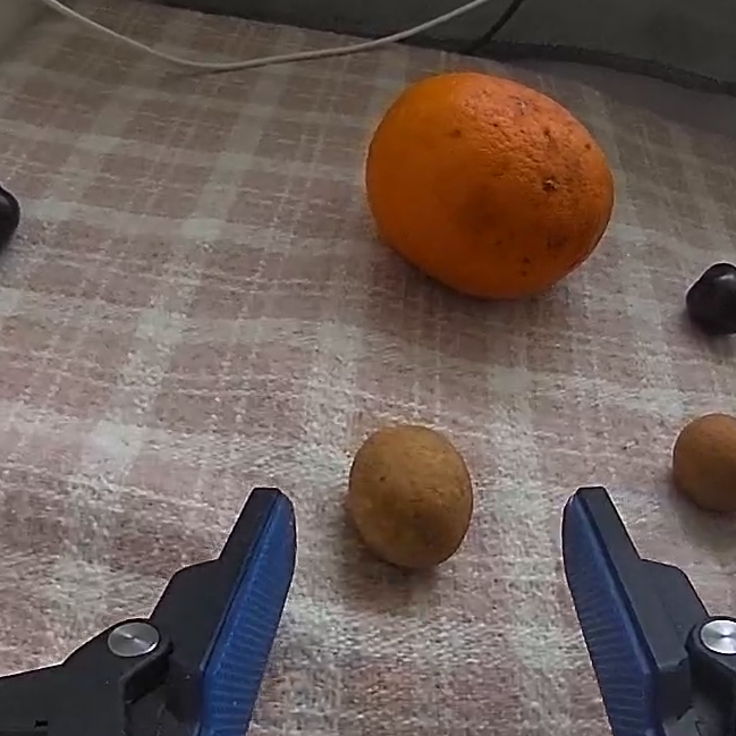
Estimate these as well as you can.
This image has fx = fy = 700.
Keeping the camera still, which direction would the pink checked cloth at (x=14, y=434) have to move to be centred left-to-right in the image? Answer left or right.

right

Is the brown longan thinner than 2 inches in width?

yes

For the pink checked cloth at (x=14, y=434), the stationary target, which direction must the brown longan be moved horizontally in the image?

left

